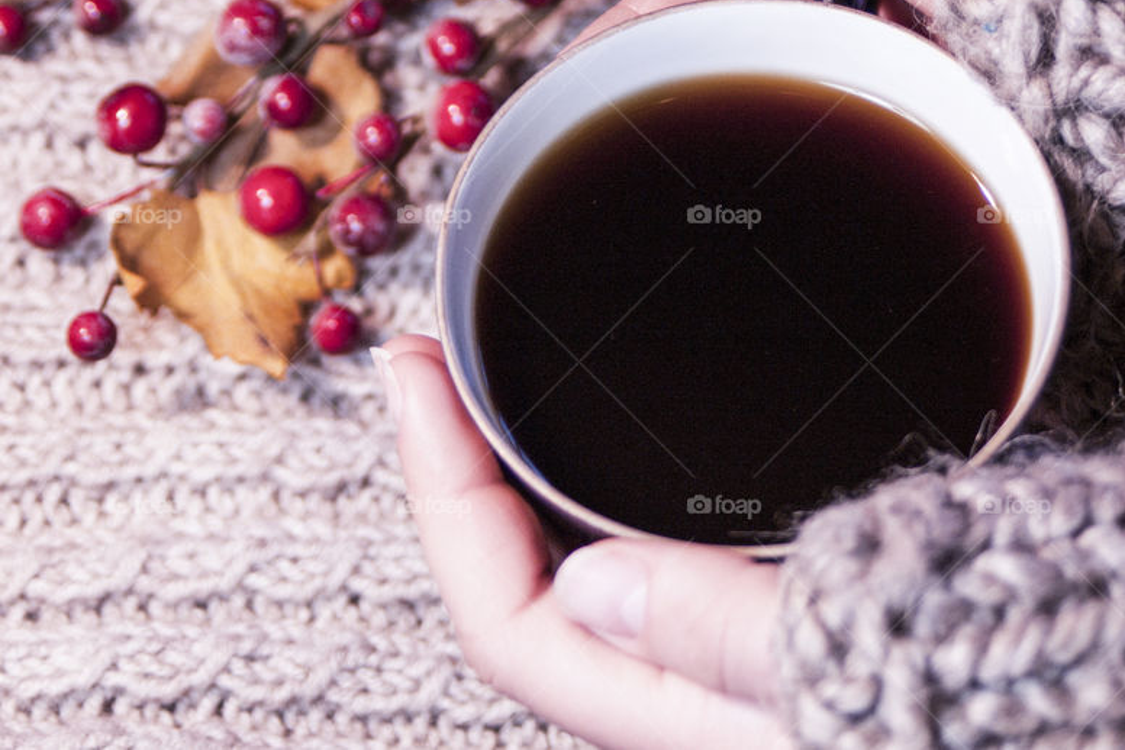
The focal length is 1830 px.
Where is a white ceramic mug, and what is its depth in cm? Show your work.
Pixel: (776, 55)
Edge pixels: (445, 212), (1015, 125)
Apparent span = √((1015 - 445)² + (212 - 125)²) = 577 px
Physical span ≈ 9.7 cm
Distance = focal length × physical span / apparent span = 1830 × 9.7 / 577 = 30.8 cm
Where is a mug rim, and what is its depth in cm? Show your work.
Pixel: (521, 462)
Edge pixels: (447, 348), (1064, 218)
Apparent span = √((1064 - 447)² + (348 - 218)²) = 631 px
Physical span ≈ 9.6 cm
Distance = focal length × physical span / apparent span = 1830 × 9.6 / 631 = 27.8 cm
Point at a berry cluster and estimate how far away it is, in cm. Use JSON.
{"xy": [292, 95], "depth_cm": 38.7}
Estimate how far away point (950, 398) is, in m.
0.301
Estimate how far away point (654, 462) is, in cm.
30.1
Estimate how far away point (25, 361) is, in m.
0.387
